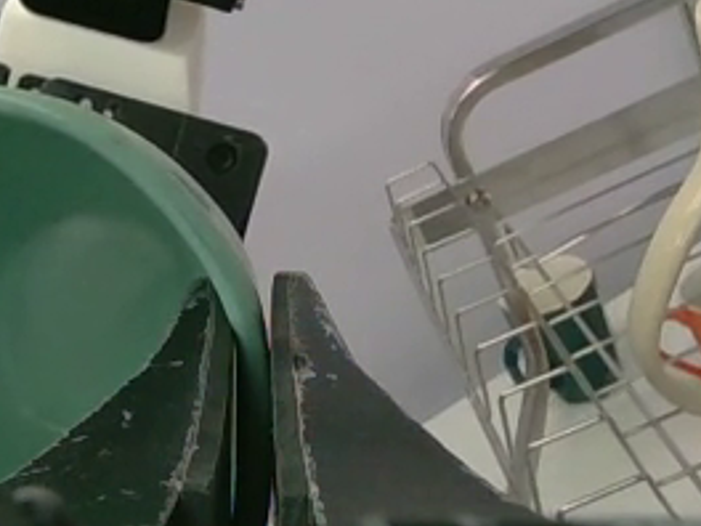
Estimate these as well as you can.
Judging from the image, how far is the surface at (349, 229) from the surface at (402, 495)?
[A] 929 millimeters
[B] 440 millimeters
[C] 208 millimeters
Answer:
A
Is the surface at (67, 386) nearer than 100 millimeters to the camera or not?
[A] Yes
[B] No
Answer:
B
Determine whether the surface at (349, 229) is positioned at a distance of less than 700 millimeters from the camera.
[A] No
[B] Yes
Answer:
A
